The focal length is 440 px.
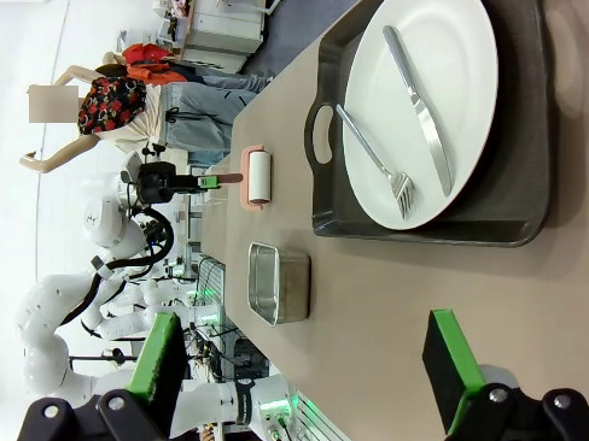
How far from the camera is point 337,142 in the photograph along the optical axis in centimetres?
59.1

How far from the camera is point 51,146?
13.198ft

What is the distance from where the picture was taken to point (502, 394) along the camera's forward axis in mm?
91

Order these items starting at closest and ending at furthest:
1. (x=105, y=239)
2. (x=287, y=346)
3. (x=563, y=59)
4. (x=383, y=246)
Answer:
1. (x=563, y=59)
2. (x=383, y=246)
3. (x=287, y=346)
4. (x=105, y=239)

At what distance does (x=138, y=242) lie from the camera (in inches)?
38.52

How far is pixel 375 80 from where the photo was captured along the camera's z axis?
0.482 m

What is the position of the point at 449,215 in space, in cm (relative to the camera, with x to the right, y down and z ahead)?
(13.9, -0.4, 37.6)

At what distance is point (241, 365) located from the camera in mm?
2232

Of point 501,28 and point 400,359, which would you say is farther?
point 400,359

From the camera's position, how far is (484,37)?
308mm

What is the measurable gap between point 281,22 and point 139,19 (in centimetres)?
166.6

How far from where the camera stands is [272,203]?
88.1cm

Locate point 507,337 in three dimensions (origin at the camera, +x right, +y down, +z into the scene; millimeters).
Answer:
(165, 93, 305)

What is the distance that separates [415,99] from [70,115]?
1824 mm

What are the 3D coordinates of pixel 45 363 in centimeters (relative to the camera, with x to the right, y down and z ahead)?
(-56.2, 32.4, 83.9)

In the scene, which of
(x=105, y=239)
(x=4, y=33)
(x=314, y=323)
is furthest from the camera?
(x=4, y=33)

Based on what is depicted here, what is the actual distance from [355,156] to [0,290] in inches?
189.12

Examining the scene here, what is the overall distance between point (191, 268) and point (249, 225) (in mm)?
3160

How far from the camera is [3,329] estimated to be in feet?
13.037

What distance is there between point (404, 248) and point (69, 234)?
4510 millimetres

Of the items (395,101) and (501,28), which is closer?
(501,28)

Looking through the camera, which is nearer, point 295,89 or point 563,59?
point 563,59

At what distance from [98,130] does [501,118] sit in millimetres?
1778
